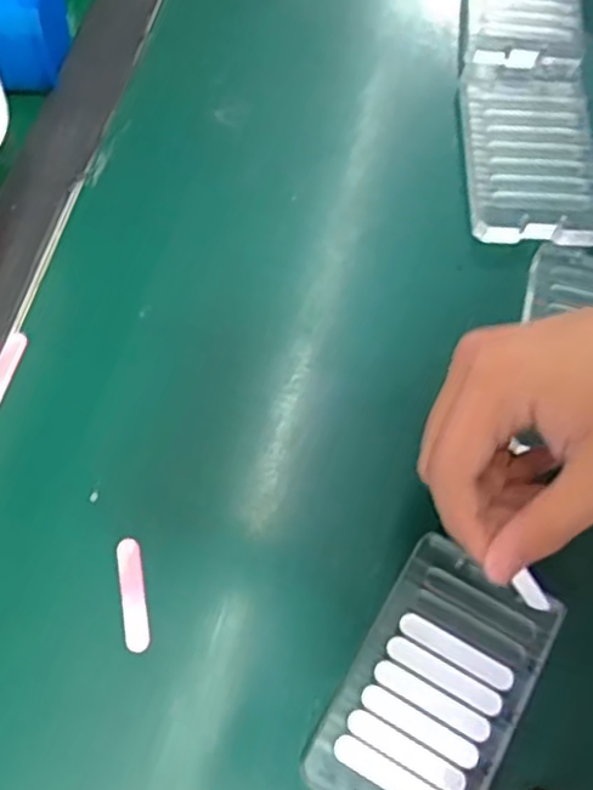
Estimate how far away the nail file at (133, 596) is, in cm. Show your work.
Endpoints: (127, 537), (139, 655)
Real size ≈ 5.4 cm
Apparent size = sqrt((139 - 127)^2 + (655 - 537)^2) = 119 px
Focal length ≈ 780 px
Depth = focal length * real size / apparent size = 780 * 5.4 / 119 = 35.4 cm
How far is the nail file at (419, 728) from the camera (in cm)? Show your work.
Endpoints: (362, 691), (477, 762)
Real size ≈ 5.6 cm
Apparent size = sqrt((477 - 362)^2 + (762 - 691)^2) = 135 px
Depth = focal length * real size / apparent size = 780 * 5.6 / 135 = 32.4 cm
